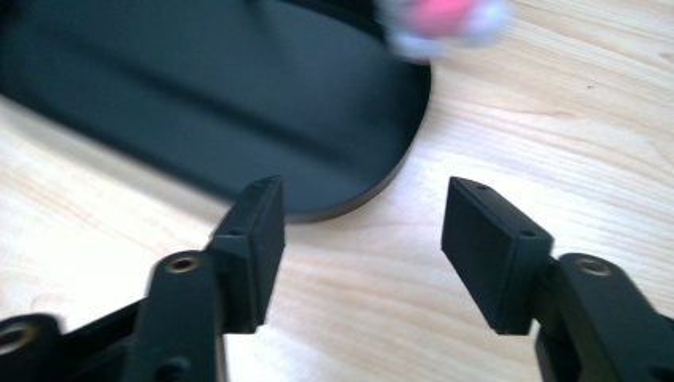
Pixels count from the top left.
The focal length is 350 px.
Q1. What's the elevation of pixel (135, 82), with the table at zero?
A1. around 0.0 cm

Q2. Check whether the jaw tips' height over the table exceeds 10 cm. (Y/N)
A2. N

